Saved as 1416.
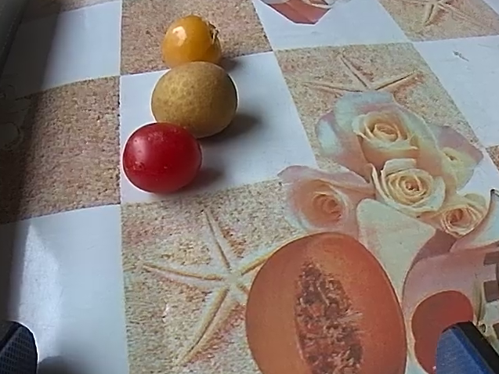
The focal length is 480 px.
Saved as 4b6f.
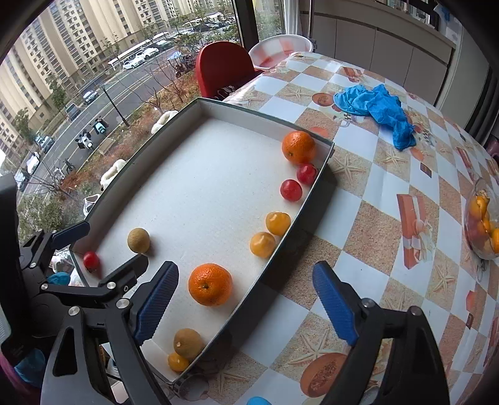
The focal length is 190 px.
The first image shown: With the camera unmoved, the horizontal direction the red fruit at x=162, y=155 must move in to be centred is right.
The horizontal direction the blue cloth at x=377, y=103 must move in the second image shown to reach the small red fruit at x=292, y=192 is left.
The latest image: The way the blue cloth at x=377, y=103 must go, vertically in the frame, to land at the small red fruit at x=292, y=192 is down.
